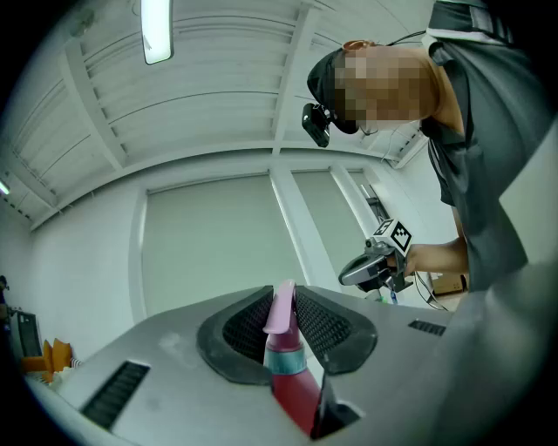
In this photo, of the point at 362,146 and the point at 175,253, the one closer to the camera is the point at 175,253.
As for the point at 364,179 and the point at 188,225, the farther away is the point at 364,179.
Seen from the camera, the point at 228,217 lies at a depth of 1.3m.
